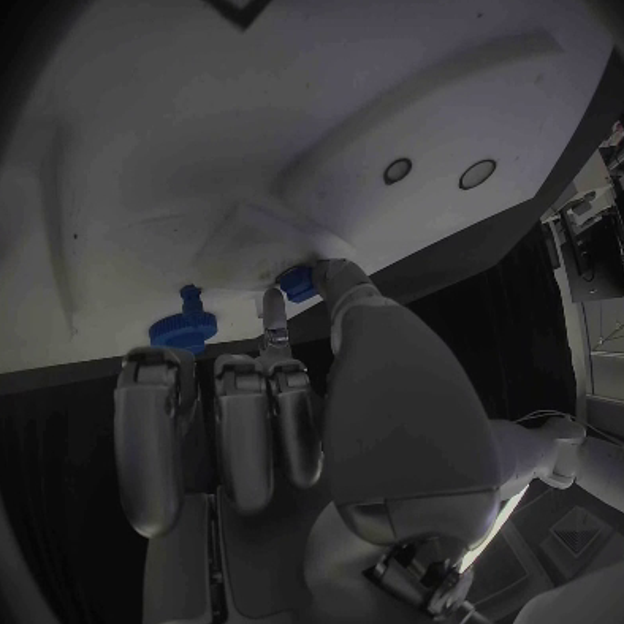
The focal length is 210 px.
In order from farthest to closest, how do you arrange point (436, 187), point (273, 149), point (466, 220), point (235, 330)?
point (235, 330) > point (466, 220) > point (436, 187) > point (273, 149)

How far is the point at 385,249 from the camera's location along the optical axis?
157mm

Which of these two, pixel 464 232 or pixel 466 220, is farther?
pixel 464 232

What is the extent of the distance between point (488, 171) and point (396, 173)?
0.059 meters

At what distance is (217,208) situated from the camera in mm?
79

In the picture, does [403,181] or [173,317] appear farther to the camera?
[173,317]

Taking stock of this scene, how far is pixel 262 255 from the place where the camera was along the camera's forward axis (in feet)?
0.356

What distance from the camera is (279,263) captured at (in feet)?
0.405

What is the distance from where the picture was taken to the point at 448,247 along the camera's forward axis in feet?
0.716

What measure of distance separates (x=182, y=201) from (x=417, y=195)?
0.349ft

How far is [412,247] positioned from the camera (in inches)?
6.96

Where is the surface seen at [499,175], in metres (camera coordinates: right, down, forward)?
(0.107, -0.067, 0.085)

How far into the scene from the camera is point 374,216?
10.7 centimetres

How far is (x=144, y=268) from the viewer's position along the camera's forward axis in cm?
8.9

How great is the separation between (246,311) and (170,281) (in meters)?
0.100

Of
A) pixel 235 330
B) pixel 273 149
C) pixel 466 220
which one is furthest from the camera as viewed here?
pixel 235 330

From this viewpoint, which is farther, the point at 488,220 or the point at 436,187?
the point at 488,220

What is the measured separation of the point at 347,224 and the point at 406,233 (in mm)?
59

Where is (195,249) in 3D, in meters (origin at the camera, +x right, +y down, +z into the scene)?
(-0.058, -0.025, 0.096)

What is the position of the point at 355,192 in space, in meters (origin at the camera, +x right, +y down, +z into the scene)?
(0.018, -0.041, 0.085)

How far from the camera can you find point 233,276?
4.61 inches

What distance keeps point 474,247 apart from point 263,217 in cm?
29.7

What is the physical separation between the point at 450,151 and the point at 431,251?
0.166 m
